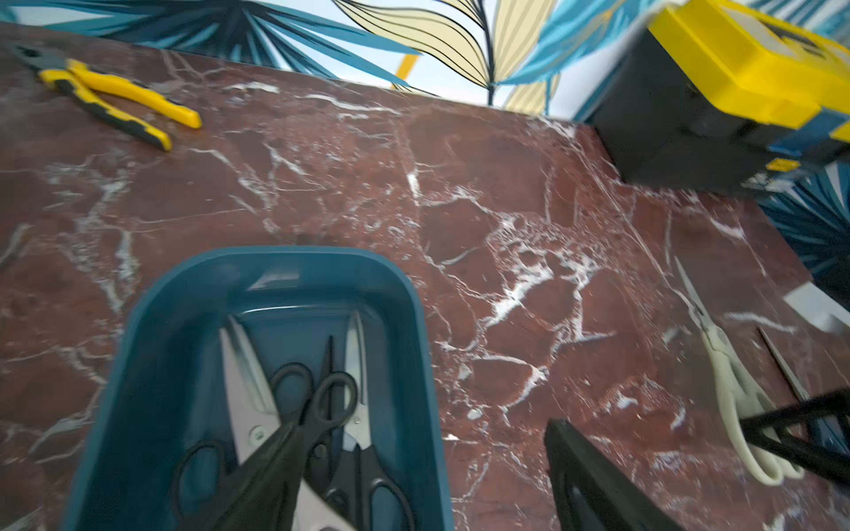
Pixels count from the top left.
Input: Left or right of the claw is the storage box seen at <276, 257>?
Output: Left
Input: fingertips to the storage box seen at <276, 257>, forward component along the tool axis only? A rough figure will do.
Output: 119 mm
